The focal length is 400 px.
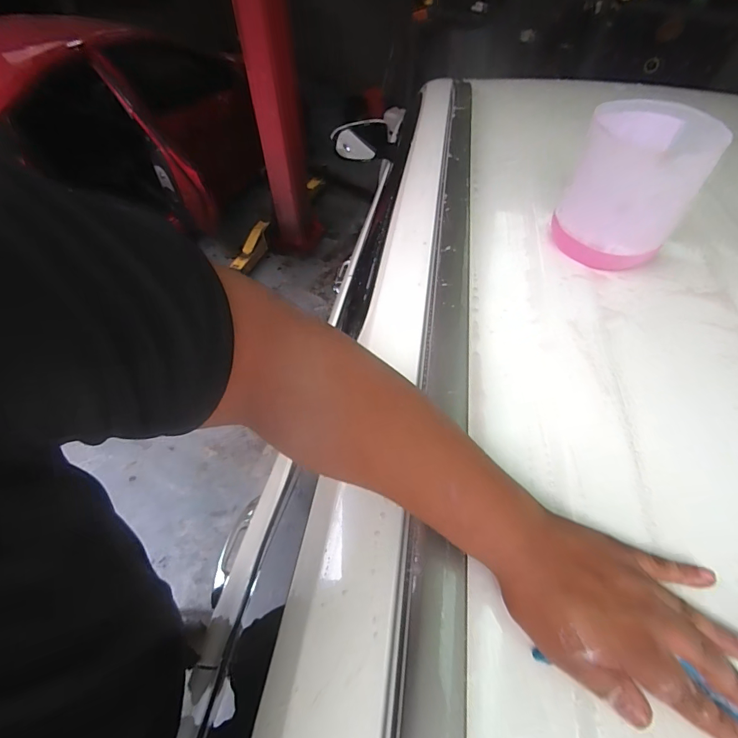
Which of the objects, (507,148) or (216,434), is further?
(216,434)

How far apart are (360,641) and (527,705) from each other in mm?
123

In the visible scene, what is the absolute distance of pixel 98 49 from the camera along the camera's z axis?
6.604ft

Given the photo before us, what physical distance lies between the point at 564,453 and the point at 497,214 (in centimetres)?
45.0

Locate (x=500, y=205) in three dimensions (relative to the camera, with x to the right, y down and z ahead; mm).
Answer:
(228, -282, 699)

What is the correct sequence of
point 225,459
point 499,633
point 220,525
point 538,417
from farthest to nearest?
1. point 225,459
2. point 220,525
3. point 538,417
4. point 499,633

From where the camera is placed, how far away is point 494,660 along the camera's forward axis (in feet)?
0.95

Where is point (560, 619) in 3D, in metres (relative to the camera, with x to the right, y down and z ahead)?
(0.123, 0.161, 0.255)

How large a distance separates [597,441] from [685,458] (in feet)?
0.26

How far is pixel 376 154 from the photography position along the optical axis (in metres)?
1.76

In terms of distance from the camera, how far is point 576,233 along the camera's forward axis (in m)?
0.54

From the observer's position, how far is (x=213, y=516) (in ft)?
6.21

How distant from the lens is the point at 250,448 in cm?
220.0

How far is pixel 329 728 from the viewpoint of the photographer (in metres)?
0.28

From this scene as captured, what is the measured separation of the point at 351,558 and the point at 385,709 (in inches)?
4.14

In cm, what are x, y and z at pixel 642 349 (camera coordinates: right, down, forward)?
(32.0, -2.3, 46.7)

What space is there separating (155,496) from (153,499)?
1.5 centimetres

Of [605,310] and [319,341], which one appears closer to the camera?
[319,341]

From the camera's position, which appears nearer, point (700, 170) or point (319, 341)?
point (319, 341)

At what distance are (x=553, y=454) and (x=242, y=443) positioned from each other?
6.670 ft

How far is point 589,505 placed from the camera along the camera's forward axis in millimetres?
354

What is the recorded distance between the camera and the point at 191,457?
6.897 ft

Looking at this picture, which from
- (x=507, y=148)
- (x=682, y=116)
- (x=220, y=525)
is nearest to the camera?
(x=682, y=116)
